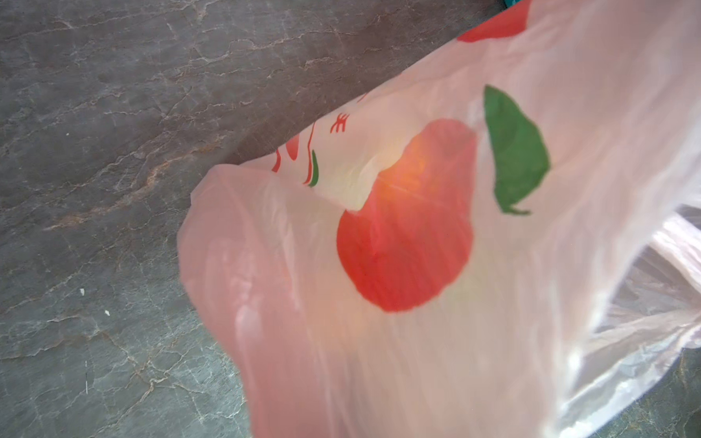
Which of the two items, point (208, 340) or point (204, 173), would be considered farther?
point (204, 173)

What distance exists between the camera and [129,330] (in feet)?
0.77

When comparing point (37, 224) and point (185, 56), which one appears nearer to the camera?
point (37, 224)

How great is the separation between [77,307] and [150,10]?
31.6 cm

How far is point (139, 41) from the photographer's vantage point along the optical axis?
0.967 ft

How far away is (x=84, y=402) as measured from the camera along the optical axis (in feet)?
0.71

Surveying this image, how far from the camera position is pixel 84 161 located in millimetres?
257

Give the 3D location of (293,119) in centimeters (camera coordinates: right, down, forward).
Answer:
(-6.8, -11.1, 31.5)

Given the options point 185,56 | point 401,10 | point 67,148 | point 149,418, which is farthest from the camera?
point 401,10

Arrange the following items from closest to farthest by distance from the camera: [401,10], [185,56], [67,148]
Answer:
[67,148] → [185,56] → [401,10]

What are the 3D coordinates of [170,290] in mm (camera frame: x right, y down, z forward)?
(-174, 65, 250)

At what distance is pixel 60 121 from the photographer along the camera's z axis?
26.0 centimetres

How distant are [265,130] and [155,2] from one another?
0.20 m

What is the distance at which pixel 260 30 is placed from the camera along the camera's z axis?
13.02 inches

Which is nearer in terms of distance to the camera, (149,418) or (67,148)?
(149,418)

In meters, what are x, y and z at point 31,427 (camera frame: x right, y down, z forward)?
(-0.263, 0.161, 0.207)

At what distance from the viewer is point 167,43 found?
0.30 metres

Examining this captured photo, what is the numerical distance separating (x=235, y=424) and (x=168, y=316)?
0.370ft

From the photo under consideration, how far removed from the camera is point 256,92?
31.2 cm

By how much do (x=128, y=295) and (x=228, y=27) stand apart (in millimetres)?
305

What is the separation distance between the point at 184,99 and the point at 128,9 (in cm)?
12.7

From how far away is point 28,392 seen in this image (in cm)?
21.1

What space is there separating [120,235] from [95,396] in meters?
0.13
